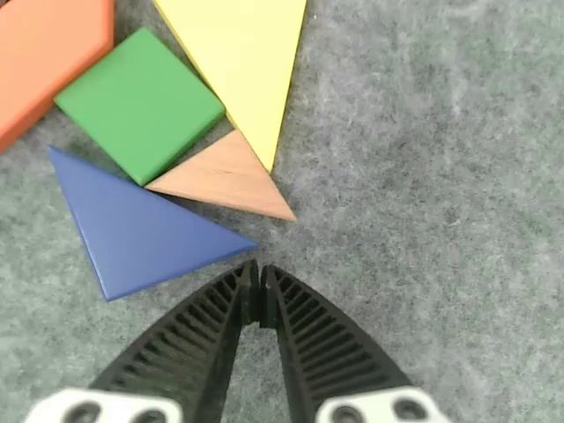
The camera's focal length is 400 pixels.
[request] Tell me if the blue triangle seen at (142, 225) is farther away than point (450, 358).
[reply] Nope.
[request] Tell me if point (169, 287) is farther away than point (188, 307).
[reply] Yep.
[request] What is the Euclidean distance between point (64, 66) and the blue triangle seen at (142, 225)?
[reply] 0.051 m.
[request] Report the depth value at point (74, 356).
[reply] 0.124 m.
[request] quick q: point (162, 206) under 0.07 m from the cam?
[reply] Nope.
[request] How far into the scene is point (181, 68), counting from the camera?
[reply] 0.125 m.
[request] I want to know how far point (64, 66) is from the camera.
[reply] 0.115 m.
